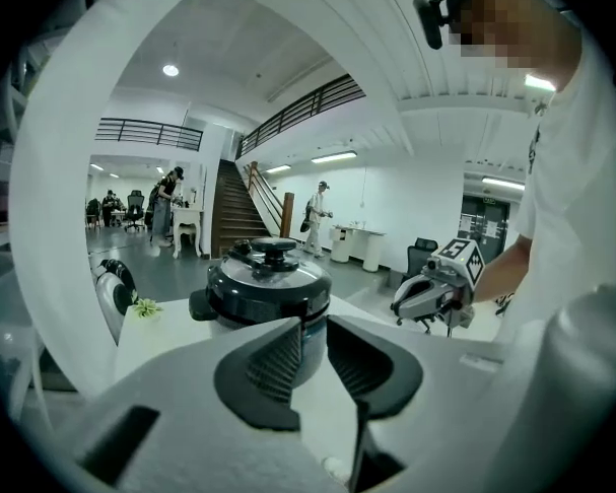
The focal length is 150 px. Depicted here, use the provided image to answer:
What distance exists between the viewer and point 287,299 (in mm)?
203

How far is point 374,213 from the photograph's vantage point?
3.058 metres

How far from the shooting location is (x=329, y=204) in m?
3.843

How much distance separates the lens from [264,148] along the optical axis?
3958 mm

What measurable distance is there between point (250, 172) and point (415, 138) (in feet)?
14.420

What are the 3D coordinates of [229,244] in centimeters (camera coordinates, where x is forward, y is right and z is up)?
(263.1, -143.1, 2.5)

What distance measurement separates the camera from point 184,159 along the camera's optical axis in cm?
403.4

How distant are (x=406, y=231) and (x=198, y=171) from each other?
4291mm

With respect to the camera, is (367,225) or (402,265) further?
(367,225)

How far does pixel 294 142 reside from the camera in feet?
10.698

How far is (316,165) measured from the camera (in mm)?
4063

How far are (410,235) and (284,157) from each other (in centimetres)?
406.5

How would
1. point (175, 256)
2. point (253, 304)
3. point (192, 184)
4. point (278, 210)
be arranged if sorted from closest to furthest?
point (253, 304), point (175, 256), point (192, 184), point (278, 210)

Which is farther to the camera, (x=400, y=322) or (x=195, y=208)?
(x=195, y=208)

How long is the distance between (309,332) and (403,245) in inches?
121.90

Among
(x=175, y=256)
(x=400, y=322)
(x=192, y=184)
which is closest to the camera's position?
(x=400, y=322)

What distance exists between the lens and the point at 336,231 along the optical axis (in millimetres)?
2970

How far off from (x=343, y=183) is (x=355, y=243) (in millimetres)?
1525

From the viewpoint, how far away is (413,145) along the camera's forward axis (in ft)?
7.432

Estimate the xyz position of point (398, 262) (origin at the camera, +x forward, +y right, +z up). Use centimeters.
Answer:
(276.9, 178.7, -31.7)

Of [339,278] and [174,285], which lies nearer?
[174,285]

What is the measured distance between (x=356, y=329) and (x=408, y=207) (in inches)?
127.54

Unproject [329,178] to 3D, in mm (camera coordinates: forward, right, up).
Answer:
(3794, 559, 1803)
